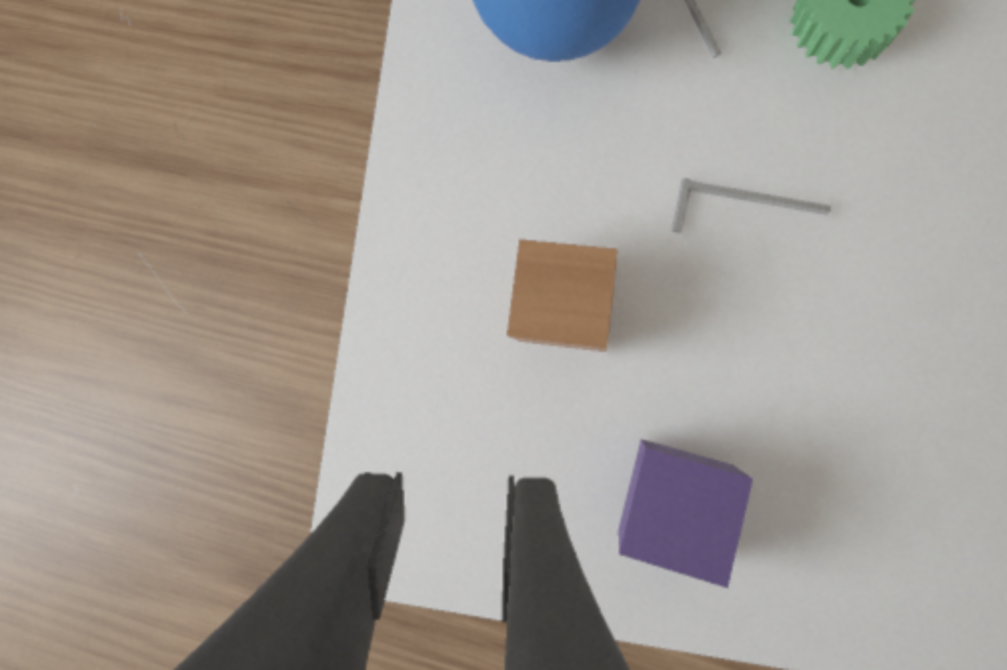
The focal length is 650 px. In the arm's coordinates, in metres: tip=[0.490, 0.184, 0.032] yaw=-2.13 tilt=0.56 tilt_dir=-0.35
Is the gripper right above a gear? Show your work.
Gear: pixel (847, 25)
Spot straight below the gripper: (541, 432)
Offset right in the picture ≈ 0.094 m
Offset up in the picture ≈ 0.129 m
Picture right, in the arm's axes = (cos(yaw), sin(yaw)) = (cos(-2.13), sin(-2.13)) = (-0.531, -0.848)
Picture up, in the arm's axes = (-sin(yaw), cos(yaw)) = (0.848, -0.531)
Move = offset right · picture right + offset up · picture up = 0.094 · (-0.531, -0.848) + 0.129 · (0.848, -0.531) = (0.059, -0.148) m
Goal = tip + move = (0.490, 0.184) + (0.059, -0.148) = (0.549, 0.036) m
Distance to move = √(0.059² + (-0.148)²) = 0.159 m
Lined up (within 0.02 m)? 0.159 ≥ 0.02, so no
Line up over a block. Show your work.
Block: pixel (683, 513)
Spot straight below the gripper: (541, 432)
Offset right in the picture ≈ 0.043 m
Offset up in the picture ≈ -0.017 m
Picture right, in the arm's axes = (cos(yaw), sin(yaw)) = (cos(-2.13), sin(-2.13)) = (-0.531, -0.848)
Picture up, in the arm's axes = (-sin(yaw), cos(yaw)) = (0.848, -0.531)
Move = offset right · picture right + offset up · picture up = 0.043 · (-0.531, -0.848) + (-0.017) · (0.848, -0.531) = (-0.037, -0.027) m
Goal = tip + move = (0.490, 0.184) + (-0.037, -0.027) = (0.453, 0.157) m
Distance to move = √((-0.037)² + (-0.027)²) = 0.046 m
Lined up already (within 0.02 m)? 0.046 ≥ 0.02, so no
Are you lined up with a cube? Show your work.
Cube: pixel (563, 295)
Spot straight below the gripper: (541, 432)
Offset right in the picture ≈ 0.008 m
Offset up in the picture ≈ 0.042 m
Picture right, in the arm's axes = (cos(yaw), sin(yaw)) = (cos(-2.13), sin(-2.13)) = (-0.531, -0.848)
Picture up, in the arm's axes = (-sin(yaw), cos(yaw)) = (0.848, -0.531)
Move = offset right · picture right + offset up · picture up = 0.008 · (-0.531, -0.848) + 0.042 · (0.848, -0.531) = (0.031, -0.029) m
Goal = tip + move = (0.490, 0.184) + (0.031, -0.029) = (0.521, 0.155) m
Distance to move = √(0.031² + (-0.029)²) = 0.042 m
Lined up (within 0.02 m)? 0.042 ≥ 0.02, so no
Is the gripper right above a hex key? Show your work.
Hex key: pixel (737, 195)
Spot straight below the gripper: (541, 432)
Offset right in the picture ≈ 0.062 m
Offset up in the picture ≈ 0.079 m
Picture right, in the arm's axes = (cos(yaw), sin(yaw)) = (cos(-2.13), sin(-2.13)) = (-0.531, -0.848)
Picture up, in the arm's axes = (-sin(yaw), cos(yaw)) = (0.848, -0.531)
Move = offset right · picture right + offset up · picture up = 0.062 · (-0.531, -0.848) + 0.079 · (0.848, -0.531) = (0.034, -0.095) m
Goal = tip + move = (0.490, 0.184) + (0.034, -0.095) = (0.524, 0.089) m
Distance to move = √(0.034² + (-0.095)²) = 0.101 m
Lined up (within 0.02 m)? 0.101 ≥ 0.02, so no
